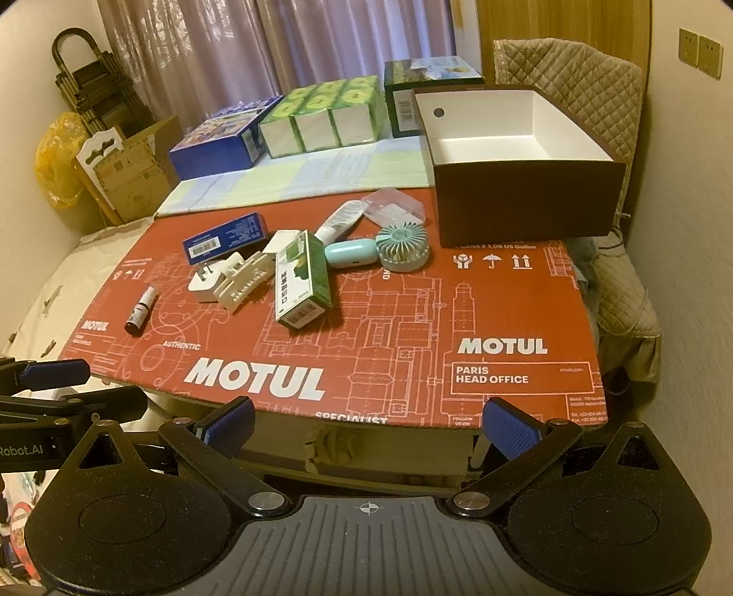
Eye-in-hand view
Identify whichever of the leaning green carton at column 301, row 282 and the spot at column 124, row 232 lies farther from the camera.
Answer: spot at column 124, row 232
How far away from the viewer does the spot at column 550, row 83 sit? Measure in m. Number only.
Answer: 0.661
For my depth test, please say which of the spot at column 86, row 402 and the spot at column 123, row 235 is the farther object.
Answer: spot at column 123, row 235
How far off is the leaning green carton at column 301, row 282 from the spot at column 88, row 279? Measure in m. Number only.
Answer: 1.331
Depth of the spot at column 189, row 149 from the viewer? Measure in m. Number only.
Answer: 0.707
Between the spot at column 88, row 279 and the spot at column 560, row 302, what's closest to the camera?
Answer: spot at column 560, row 302
